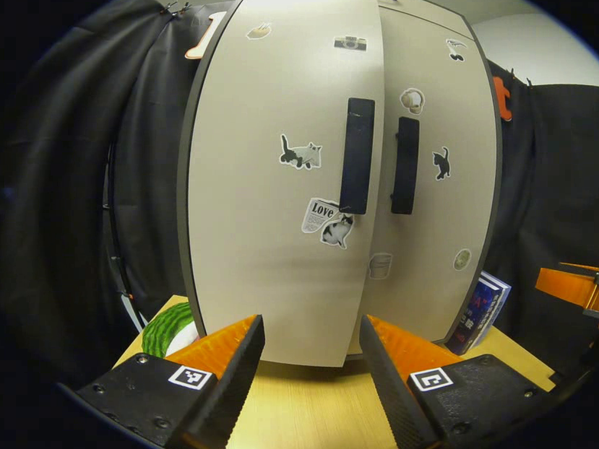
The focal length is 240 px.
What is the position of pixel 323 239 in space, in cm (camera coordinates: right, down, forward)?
(2.4, 1.7, 23.0)

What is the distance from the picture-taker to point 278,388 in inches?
14.33

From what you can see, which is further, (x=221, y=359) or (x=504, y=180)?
(x=504, y=180)

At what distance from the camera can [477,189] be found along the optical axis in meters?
0.249

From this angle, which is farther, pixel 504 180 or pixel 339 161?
pixel 504 180

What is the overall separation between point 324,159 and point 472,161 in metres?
0.213

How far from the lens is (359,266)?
23.5cm

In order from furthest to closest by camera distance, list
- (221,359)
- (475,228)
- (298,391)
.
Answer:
(298,391) > (475,228) > (221,359)

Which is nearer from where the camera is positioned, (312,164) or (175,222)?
(312,164)

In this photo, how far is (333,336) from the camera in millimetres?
264

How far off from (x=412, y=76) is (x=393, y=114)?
2.87 inches

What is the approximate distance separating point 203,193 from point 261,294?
143 millimetres

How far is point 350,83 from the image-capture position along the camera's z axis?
0.611ft

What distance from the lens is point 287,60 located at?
7.24 inches

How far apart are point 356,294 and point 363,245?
2.66 inches

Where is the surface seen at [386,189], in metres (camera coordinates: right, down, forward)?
(0.098, -0.045, 0.247)

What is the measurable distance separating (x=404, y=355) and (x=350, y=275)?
0.151 meters

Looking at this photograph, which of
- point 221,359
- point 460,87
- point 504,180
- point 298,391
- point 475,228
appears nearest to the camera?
point 221,359

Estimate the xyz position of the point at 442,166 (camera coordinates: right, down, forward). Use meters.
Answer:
(0.177, -0.082, 0.239)

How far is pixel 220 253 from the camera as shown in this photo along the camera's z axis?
0.246 m

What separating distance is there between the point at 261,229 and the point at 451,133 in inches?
10.55

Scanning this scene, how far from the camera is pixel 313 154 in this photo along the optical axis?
210 mm

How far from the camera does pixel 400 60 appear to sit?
0.643ft
